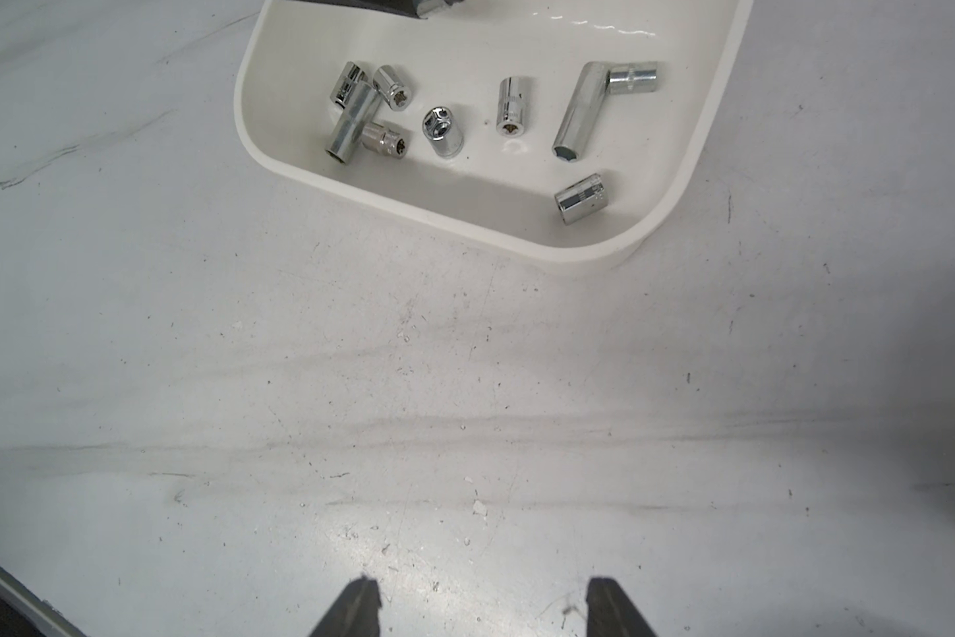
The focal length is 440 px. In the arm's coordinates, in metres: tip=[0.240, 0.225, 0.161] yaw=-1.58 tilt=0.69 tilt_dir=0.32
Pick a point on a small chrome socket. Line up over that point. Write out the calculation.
Small chrome socket: at (443, 134)
Spot straight below the gripper: (557, 506)
Error right in the picture ≈ -0.061 m
Error up in the picture ≈ 0.198 m
Picture right, in the arm's axes = (cos(yaw), sin(yaw)) = (cos(-1.58), sin(-1.58)) = (-0.009, -1.000)
Picture up, in the arm's axes = (-sin(yaw), cos(yaw)) = (1.000, -0.009)
Move = error right · picture right + error up · picture up = -0.061 · (-0.009, -1.000) + 0.198 · (1.000, -0.009) = (0.199, 0.059) m
Goal = tip + move = (0.240, 0.225) + (0.199, 0.059) = (0.439, 0.284) m
Distance to move = √(0.199² + 0.059²) = 0.208 m
Already lined up (within 0.02 m)? 0.208 ≥ 0.02, so no
